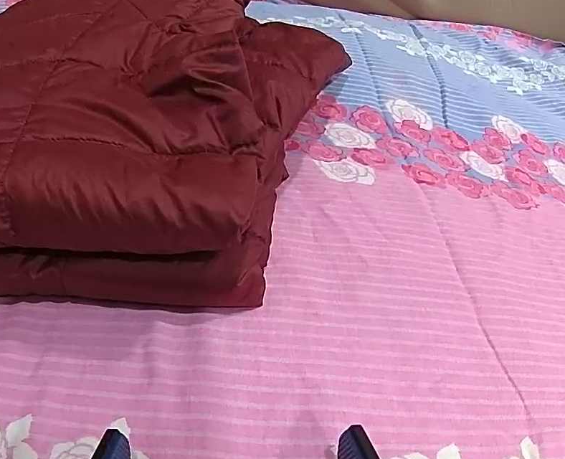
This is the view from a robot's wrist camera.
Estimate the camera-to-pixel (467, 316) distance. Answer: Around 19.4 cm
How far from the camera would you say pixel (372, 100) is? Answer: Around 34.7 cm
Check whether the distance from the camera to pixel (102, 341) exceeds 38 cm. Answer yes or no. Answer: No
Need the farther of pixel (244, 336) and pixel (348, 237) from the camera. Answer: Pixel (348, 237)
